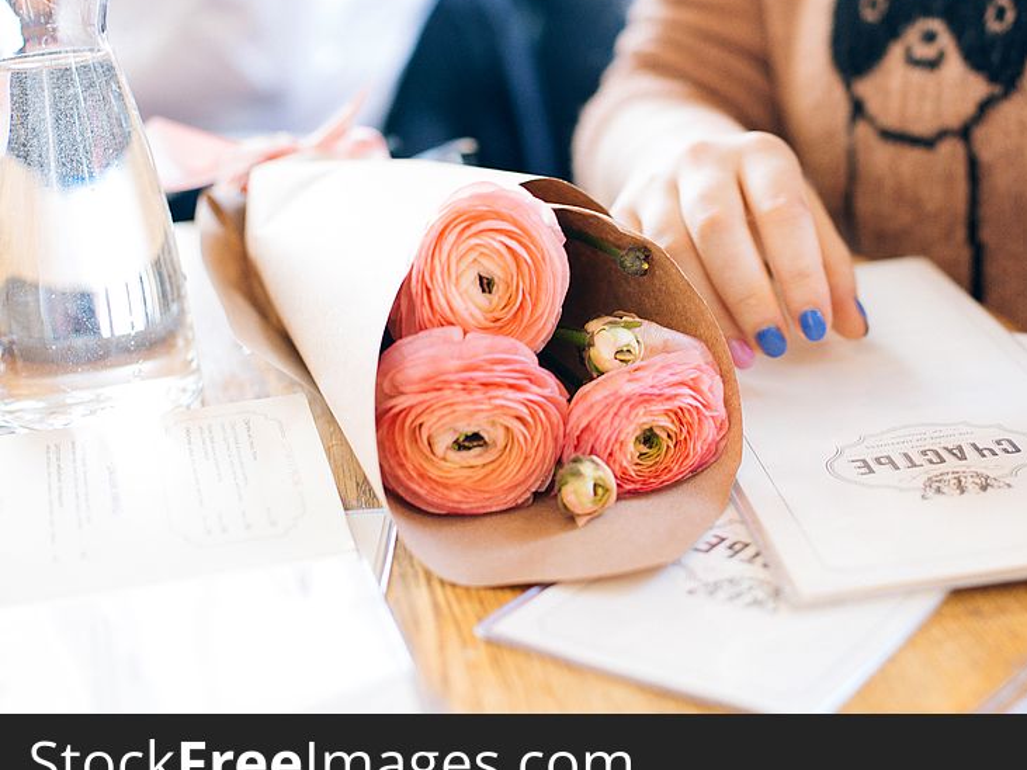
Between the brown kraft paper wrapping at (x=337, y=325) and the pink ribbon at (x=245, y=156), what's closest to the camera? Answer: The brown kraft paper wrapping, I think.
is the camera less than 40 centimetres away from the bouquet of pink flower at (x=491, y=361) Answer: no
does the stack of paper at (x=944, y=457) exceed 100 centimetres in distance from the camera Answer: no
Not the pixel distance, the real one: how far is the point at (x=722, y=638) from the bouquet of pink flower at (x=491, y=361), in centimetres? Roughly is fine. Answer: Just about 13 centimetres.
Estimate the camera's range to the point at (x=996, y=115). Answer in centimetres. Roughly is fine. Answer: Close to 94 centimetres.
camera to the point at (x=722, y=638) longer than camera to the point at (x=866, y=87)? Answer: no
